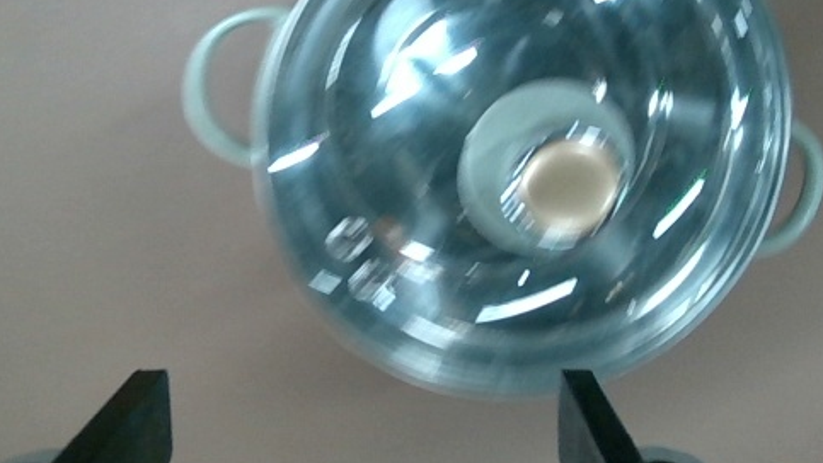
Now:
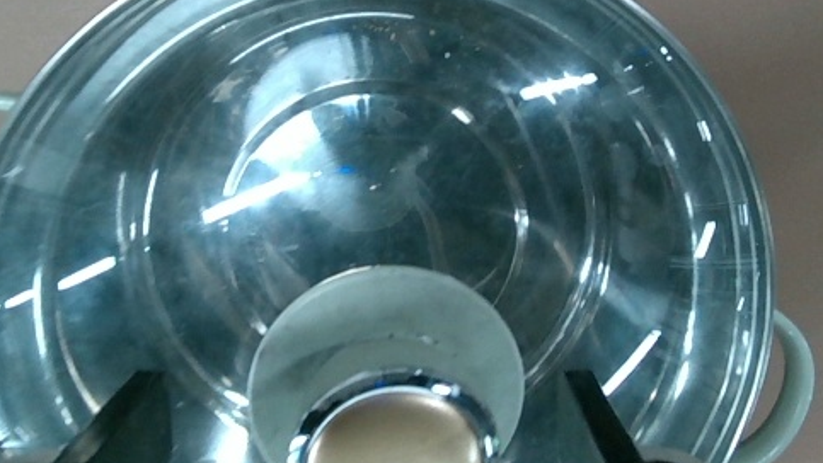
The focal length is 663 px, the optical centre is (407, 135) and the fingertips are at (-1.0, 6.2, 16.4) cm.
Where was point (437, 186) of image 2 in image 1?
[541, 66]
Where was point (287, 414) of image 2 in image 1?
[495, 172]
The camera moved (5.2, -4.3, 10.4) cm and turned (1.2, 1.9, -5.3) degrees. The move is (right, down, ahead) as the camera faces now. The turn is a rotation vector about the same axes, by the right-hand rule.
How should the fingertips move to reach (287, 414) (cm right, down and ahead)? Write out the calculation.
Match in image 1: (495, 172)
Lens distortion: small
With the camera's turn undone = (495, 172) rotated by (-1.2, -1.9, 5.3) degrees = (468, 193)
Shift in y = 193 - 414 = -221 px
Pixels from centre = 193 - 135 = 58 px
Depth = (focal length * move down - pixels from centre * move ahead) / shift = (663 * (-4.3) - 58 * 10.4) / (-221) = (-2850.9 - 603.2) / (-221) = -3454.1 / (-221) = 15.6 cm
Right of the camera = (x - centre x) * depth / focal length = (287 - 407) * 15.6 / 663 = -2.8 cm
Down from the camera = (y - centre y) * depth / focal length = (414 - 135) * 15.6 / 663 = 6.6 cm
Offset = (right, down, depth) - fingertips = (-2.8, 6.6, 15.6) - (-1.0, 6.2, 16.4) = (-1.8, 0.4, -0.8) cm
Between the fingers? yes
